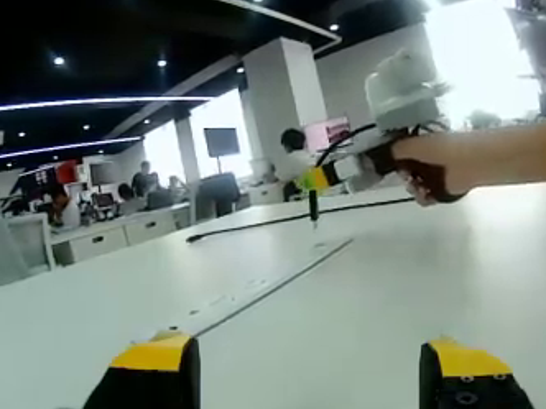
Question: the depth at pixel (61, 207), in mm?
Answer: 3180mm

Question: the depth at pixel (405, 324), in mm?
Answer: 204mm

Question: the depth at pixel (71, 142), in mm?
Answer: 5816mm

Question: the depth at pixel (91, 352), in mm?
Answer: 244mm

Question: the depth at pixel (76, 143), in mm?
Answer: 5857mm

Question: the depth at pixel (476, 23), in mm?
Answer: 3563mm

